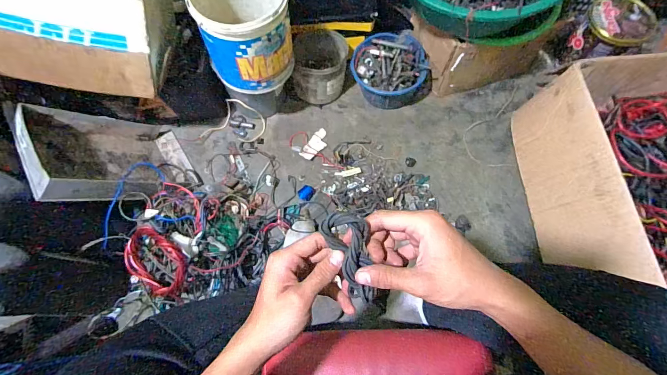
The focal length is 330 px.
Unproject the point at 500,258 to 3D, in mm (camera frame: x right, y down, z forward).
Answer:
(376, 161, 754)

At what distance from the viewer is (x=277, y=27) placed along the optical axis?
24.44 inches

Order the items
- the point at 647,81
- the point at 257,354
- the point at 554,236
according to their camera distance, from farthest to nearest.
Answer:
1. the point at 647,81
2. the point at 554,236
3. the point at 257,354

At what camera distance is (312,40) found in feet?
2.79

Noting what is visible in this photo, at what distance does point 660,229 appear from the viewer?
2.173 feet

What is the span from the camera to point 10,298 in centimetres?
56.5

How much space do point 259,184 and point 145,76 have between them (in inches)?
13.32

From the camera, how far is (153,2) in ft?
1.96

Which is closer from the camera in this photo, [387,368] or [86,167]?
[387,368]

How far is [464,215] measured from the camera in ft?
2.63

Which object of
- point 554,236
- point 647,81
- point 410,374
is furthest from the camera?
point 647,81

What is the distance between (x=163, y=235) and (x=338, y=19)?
62.9 cm

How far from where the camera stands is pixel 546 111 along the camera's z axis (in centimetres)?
72.0

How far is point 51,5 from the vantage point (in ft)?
1.79

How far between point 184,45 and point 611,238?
3.124 feet

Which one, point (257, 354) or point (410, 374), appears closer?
point (257, 354)

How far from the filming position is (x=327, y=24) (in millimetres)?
828

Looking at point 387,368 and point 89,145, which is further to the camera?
point 89,145

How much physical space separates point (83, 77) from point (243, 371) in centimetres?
59.9

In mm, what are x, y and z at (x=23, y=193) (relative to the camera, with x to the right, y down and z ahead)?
(-548, 11, 590)

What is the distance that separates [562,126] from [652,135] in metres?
0.28

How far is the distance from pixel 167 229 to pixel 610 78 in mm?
994

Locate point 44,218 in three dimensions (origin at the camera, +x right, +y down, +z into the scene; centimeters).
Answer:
(-53.8, 5.8, 62.1)
